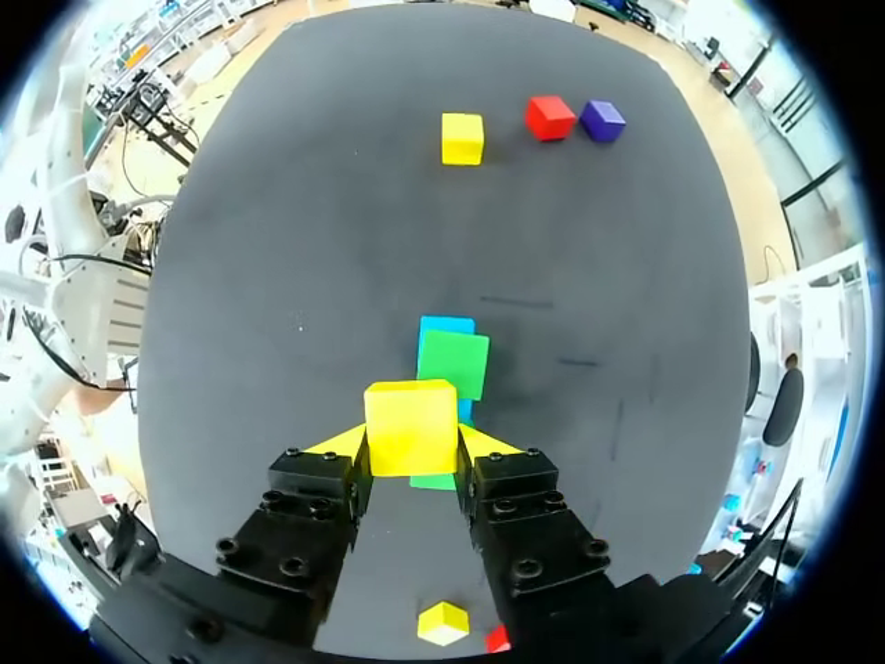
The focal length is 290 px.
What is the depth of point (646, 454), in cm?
16.6
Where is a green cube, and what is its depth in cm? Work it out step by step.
Position in the image: (452, 356)
Edge pixels: (419, 359), (484, 368)
Span in pixels = sqrt((484 - 419)**2 + (368 - 359)**2) = 66 px
True span ~ 3.0 cm
Distance from the camera = focal length * true span / span in pixels = 290 * 3.0 / 66 = 13.2 cm
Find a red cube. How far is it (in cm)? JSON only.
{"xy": [551, 118], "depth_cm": 17.5}
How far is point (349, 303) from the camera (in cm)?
19.6
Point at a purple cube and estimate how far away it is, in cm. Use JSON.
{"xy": [603, 123], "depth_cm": 17.7}
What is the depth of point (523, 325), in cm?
18.7
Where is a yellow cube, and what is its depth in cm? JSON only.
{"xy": [462, 127], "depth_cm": 17.7}
